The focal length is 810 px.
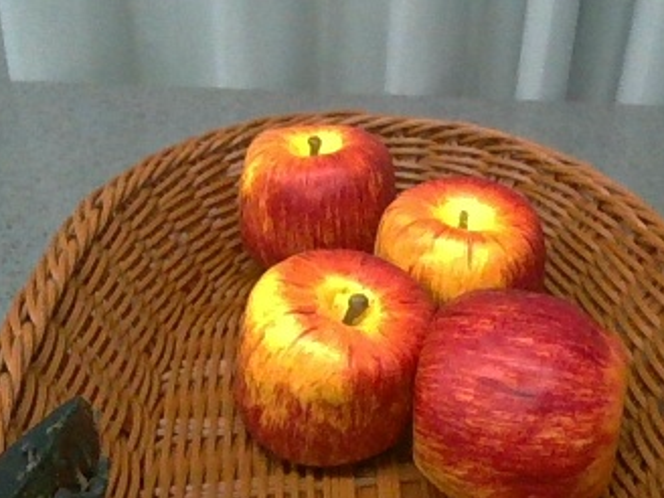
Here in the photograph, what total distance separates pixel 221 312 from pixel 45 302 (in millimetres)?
100

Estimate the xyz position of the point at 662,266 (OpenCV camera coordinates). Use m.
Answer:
(0.125, 0.006, 0.301)

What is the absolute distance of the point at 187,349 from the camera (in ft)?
1.091

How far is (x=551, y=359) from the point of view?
0.739ft

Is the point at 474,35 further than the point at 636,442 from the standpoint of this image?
Yes

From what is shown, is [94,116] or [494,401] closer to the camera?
[494,401]

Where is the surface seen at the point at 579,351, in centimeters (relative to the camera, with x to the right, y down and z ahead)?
(7.0, 2.9, 22.8)

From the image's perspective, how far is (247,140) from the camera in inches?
15.24

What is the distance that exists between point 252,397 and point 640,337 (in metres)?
0.146

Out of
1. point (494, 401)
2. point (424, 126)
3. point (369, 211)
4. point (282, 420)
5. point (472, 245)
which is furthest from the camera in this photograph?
point (424, 126)

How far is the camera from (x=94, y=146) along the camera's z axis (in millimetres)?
534

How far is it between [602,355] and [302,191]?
0.140 meters

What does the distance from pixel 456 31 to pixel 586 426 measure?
463 millimetres

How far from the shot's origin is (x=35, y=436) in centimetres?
8.7

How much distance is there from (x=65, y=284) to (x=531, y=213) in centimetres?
17.2

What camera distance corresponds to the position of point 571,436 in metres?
0.223

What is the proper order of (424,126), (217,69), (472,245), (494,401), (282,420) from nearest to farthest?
(494,401) < (282,420) < (472,245) < (424,126) < (217,69)

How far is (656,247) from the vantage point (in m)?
0.305

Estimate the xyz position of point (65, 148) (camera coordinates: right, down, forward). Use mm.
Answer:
(-174, -66, 530)

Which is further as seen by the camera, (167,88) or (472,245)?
(167,88)

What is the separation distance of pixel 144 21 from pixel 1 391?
484 mm

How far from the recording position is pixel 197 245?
1.204 ft

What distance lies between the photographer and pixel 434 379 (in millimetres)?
238
